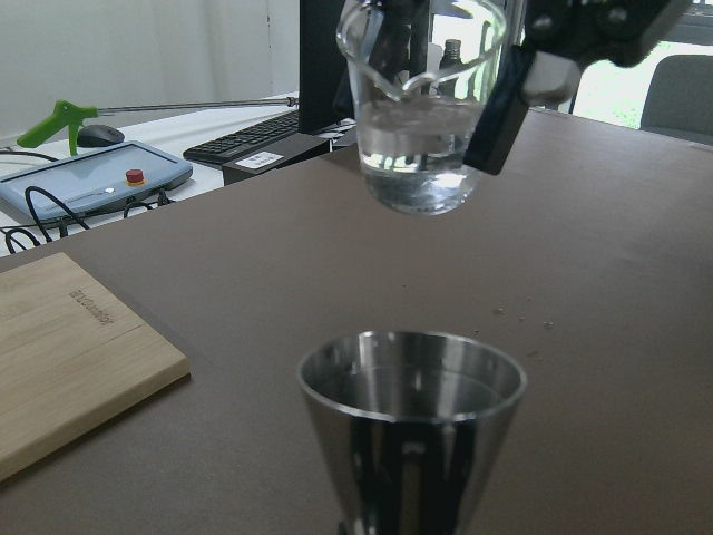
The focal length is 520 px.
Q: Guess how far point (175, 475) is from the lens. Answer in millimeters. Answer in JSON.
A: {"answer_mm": 340}
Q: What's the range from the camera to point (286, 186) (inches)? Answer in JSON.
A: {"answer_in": 29.5}
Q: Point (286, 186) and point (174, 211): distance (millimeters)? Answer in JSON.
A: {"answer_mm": 162}
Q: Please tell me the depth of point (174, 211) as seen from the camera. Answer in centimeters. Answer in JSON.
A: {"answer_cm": 67.2}
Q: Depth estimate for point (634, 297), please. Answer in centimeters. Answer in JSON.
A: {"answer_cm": 53.1}
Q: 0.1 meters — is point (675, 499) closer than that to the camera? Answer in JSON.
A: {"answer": false}
